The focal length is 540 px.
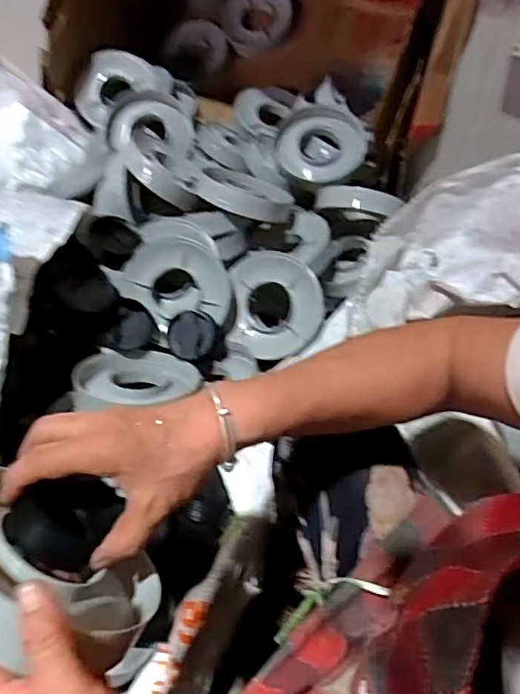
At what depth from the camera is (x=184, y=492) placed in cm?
33.3

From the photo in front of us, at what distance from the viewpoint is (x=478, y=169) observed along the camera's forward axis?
0.776 m

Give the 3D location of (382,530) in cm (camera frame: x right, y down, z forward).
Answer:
(11.0, 16.5, 48.3)

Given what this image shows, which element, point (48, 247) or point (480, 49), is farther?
point (480, 49)

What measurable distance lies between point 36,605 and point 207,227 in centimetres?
68.3

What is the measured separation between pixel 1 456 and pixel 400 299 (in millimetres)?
580

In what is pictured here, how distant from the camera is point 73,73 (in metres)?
1.124

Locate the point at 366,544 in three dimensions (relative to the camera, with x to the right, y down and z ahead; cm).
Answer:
(9.6, 17.8, 48.4)

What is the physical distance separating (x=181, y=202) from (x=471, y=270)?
1.521ft

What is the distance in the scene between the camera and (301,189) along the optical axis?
0.985 meters

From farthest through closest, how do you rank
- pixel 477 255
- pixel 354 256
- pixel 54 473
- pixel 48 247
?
pixel 354 256 > pixel 477 255 > pixel 48 247 > pixel 54 473

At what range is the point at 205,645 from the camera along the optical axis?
2.090 feet

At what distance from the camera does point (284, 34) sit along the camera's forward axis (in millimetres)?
1458

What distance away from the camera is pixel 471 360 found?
1.229 ft

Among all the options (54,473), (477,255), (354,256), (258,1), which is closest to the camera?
(54,473)

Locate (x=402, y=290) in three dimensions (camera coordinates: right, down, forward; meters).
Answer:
(0.210, -0.082, 0.804)

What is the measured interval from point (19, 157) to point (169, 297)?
598 mm

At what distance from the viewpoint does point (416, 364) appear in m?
0.387

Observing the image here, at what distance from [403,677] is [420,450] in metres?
0.408

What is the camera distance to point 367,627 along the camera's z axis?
1.458ft

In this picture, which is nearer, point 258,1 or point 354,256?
point 354,256

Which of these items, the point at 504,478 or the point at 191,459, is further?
the point at 504,478

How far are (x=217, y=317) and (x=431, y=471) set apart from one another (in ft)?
1.196
